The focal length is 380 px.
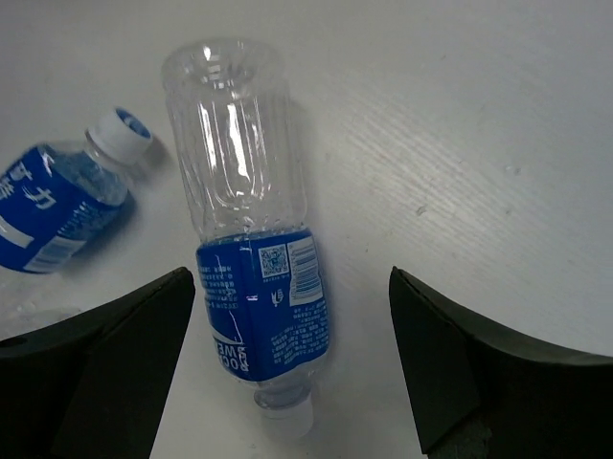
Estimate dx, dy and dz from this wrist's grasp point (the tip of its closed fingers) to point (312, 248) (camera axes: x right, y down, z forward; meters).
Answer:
(0.009, -0.010, 0.043)

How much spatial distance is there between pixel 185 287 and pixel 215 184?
4.81 inches

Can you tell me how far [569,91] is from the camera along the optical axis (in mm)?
199

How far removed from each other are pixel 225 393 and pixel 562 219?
22.4 cm

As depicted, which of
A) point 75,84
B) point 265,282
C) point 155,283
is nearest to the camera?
point 155,283

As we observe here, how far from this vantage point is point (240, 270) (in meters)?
0.172

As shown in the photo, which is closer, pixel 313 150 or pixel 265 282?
pixel 265 282

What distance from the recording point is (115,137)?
0.219m

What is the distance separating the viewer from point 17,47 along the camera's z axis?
293 millimetres

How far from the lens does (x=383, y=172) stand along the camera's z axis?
22.2cm

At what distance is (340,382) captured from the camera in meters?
0.224

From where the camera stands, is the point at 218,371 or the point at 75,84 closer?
the point at 218,371

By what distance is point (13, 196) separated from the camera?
20.8 cm

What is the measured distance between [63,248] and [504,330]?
245 mm

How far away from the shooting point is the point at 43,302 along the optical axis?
0.279 metres

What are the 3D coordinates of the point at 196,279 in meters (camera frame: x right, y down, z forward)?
(-0.073, 0.030, 0.249)

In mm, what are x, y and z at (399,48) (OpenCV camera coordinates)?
(55, -112, 222)

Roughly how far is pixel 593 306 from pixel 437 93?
0.468ft

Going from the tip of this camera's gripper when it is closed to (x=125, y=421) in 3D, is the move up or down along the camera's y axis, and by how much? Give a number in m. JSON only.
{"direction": "down", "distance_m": 0.030}

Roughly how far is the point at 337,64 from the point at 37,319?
0.283 m

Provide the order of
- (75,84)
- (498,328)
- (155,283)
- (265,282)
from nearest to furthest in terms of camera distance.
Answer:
(498,328)
(155,283)
(265,282)
(75,84)

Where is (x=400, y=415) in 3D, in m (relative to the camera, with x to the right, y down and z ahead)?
(0.054, 0.104, 0.215)

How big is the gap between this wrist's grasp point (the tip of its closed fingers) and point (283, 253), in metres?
0.029

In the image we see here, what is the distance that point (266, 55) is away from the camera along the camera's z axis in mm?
242

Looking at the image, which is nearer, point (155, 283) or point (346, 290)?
point (155, 283)

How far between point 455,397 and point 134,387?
0.080 m

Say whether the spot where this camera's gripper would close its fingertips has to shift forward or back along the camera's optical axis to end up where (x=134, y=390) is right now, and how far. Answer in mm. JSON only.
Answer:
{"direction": "back", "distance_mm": 52}
